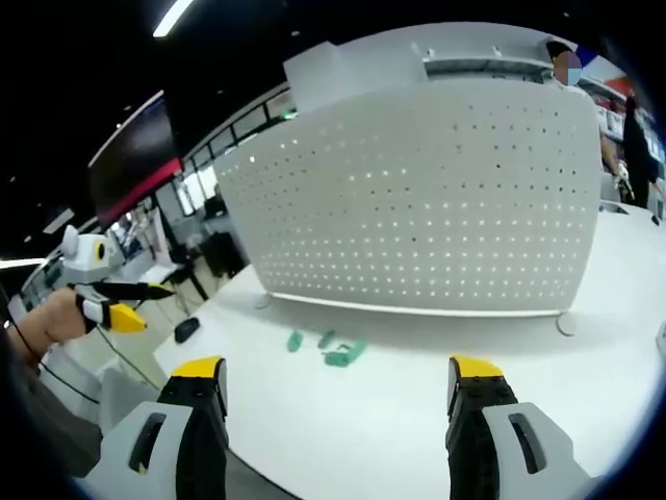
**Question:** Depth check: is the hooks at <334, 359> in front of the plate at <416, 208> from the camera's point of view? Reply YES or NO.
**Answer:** NO

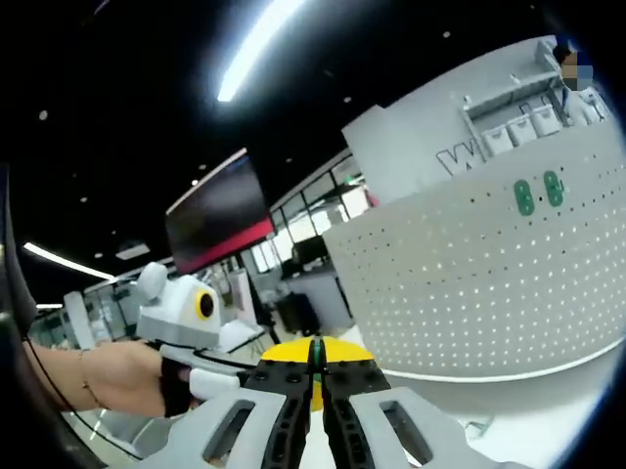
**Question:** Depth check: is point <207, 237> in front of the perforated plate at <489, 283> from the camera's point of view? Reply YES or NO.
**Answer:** NO

